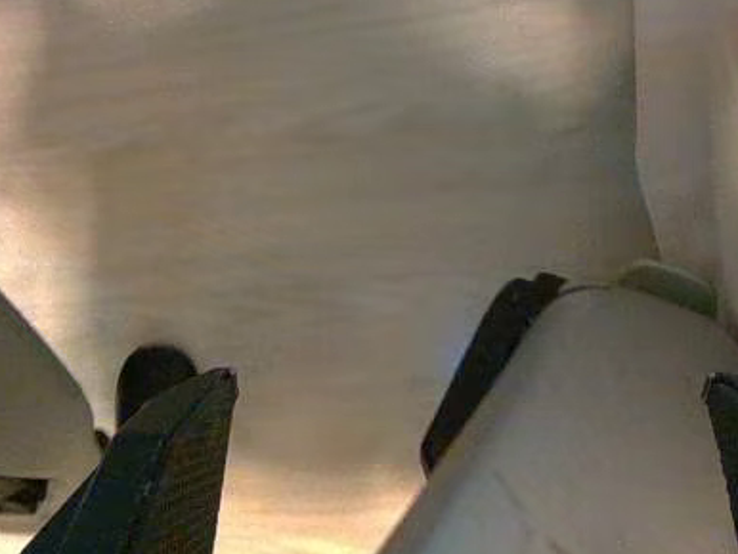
Looking through the camera, pixel (x=406, y=77) is about 21.8 inches away.
The estimated depth of pixel (x=35, y=486) from the camera is 16.6 inches.
The z-distance from the camera to pixel (x=282, y=369) is 22.2 inches.
In camera coordinates, pixel (x=459, y=92) has a depth of 21.5 inches.
The depth of pixel (x=331, y=405) is 21.9 inches.
The distance from pixel (x=243, y=302) to pixel (x=35, y=486) is 7.8 inches.
The distance separating pixel (x=331, y=405) and pixel (x=260, y=169) is roughly 7.1 inches.
